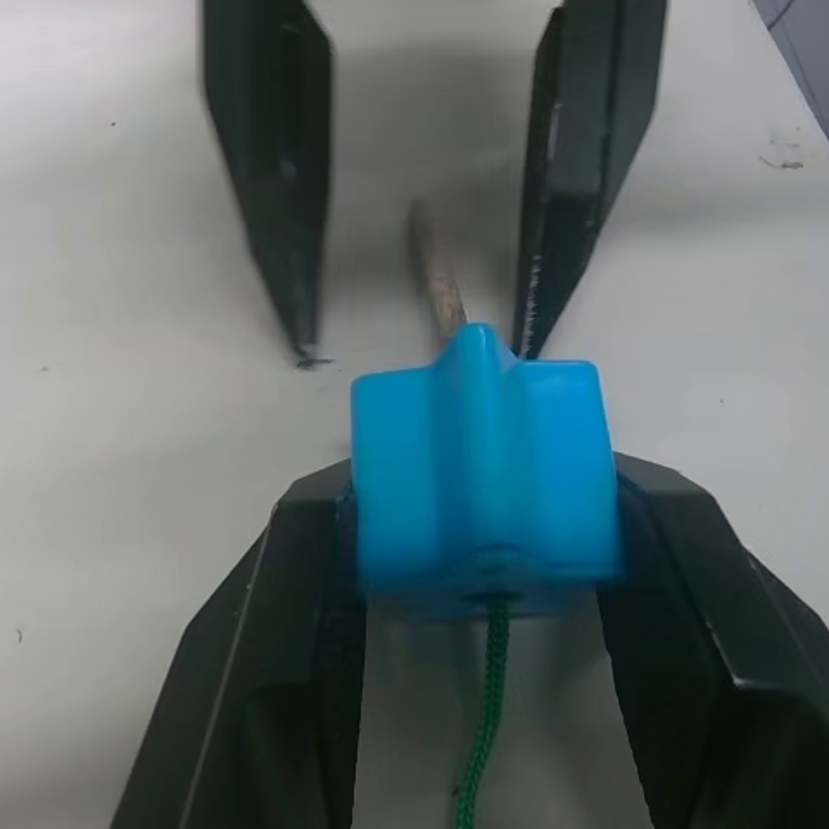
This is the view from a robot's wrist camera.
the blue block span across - 3.0 cm
